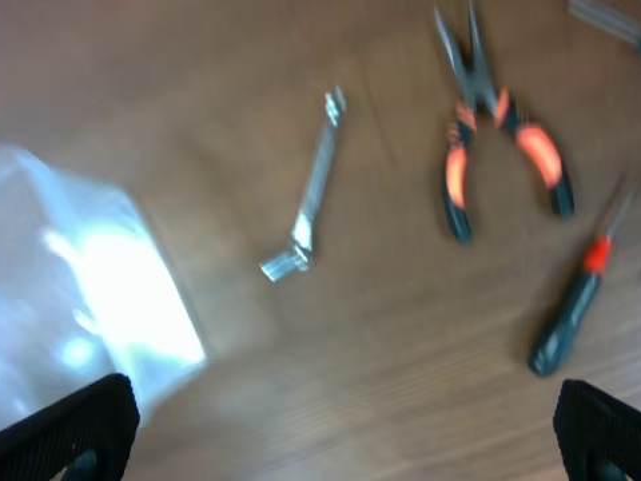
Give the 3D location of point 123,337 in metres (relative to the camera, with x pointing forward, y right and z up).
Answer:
(0.363, -0.161, -0.079)

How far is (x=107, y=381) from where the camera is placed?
89 mm

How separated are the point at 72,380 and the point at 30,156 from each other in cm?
19.6

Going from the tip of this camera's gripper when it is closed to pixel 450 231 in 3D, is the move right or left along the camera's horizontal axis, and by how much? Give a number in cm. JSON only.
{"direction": "right", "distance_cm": 8.7}

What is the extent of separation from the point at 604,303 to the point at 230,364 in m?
0.27

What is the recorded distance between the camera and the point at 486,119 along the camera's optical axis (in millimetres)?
296

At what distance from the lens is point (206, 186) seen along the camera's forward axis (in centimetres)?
34.7

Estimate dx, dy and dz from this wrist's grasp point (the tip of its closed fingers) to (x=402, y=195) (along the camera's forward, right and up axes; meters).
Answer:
(0.215, 0.054, 0.067)

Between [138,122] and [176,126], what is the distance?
36 mm

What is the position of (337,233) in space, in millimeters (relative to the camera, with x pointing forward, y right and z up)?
(321, 13, 5)

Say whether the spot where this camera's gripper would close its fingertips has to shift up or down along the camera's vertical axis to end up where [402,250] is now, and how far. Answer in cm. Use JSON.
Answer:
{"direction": "up", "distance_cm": 2.7}

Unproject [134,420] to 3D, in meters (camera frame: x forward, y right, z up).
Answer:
(0.097, -0.041, -0.039)

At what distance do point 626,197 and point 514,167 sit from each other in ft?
0.24

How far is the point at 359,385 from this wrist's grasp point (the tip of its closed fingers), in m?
0.23

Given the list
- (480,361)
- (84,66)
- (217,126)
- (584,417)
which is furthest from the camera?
(84,66)

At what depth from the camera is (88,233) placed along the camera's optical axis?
0.37m

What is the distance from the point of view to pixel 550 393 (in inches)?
11.15

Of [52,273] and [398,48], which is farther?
[52,273]

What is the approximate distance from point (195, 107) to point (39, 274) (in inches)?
7.84

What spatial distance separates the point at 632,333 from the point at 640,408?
4.9 centimetres

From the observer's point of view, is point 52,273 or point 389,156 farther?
point 52,273

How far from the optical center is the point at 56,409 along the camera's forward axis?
7.6 centimetres

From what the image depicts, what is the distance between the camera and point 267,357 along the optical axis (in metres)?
0.33

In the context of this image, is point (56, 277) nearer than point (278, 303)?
No

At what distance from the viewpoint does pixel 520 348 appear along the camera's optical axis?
0.29 meters

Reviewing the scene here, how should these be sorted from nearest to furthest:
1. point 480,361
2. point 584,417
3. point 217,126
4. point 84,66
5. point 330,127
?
point 584,417, point 480,361, point 330,127, point 217,126, point 84,66

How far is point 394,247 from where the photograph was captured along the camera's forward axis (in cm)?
31.0
